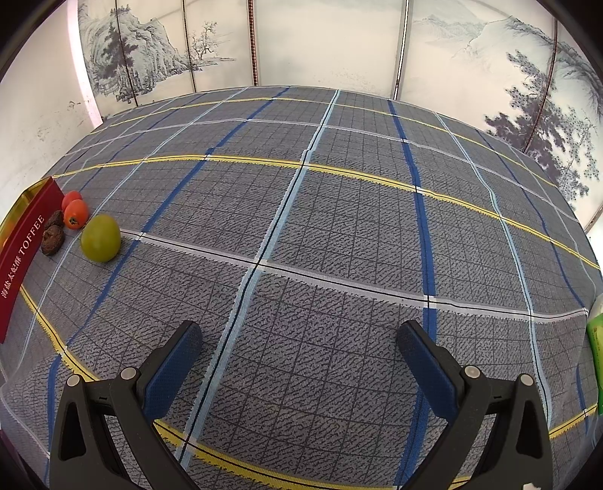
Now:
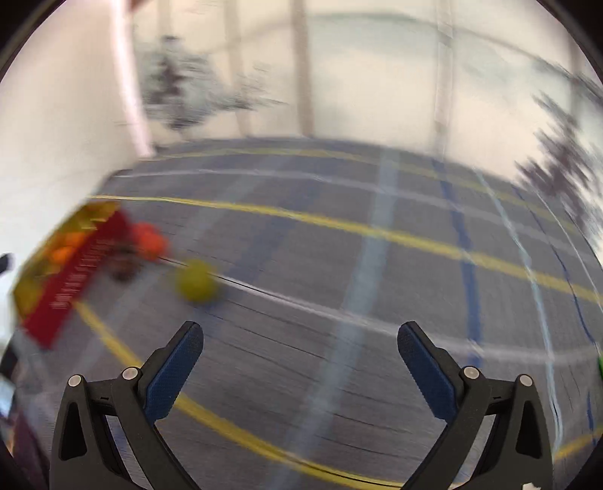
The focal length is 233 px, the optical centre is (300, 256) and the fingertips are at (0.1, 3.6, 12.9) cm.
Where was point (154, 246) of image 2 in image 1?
[76, 213]
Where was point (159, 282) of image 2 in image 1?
[75, 248]
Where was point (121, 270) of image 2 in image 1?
[47, 244]
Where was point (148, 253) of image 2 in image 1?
[68, 221]
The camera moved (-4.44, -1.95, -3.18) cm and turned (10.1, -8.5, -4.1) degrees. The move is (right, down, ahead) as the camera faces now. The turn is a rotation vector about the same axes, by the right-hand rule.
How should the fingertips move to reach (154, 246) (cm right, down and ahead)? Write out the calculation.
Same point in image 1: (76, 213)
Lens distortion: too large to triangulate
Depth by eye ≈ 21.6 cm
Right of the camera ≈ -15.8 cm
Down from the camera ≈ -1.0 cm
Offset = (right, down, depth) - fingertips = (-15.8, -1.0, 21.6) - (0.1, 3.6, 12.9) = (-15.9, -4.6, 8.7) cm
Would closing now pinch that exact spot? no
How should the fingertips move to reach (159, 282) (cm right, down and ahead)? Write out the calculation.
Same point in image 1: (75, 248)
Lens distortion: too large to triangulate
Depth by eye ≈ 20.7 cm
Right of the camera ≈ -14.5 cm
Down from the camera ≈ 2.8 cm
Offset = (right, down, depth) - fingertips = (-14.5, 2.8, 20.7) - (0.1, 3.6, 12.9) = (-14.6, -0.8, 7.8) cm
Would closing now pinch that exact spot? no
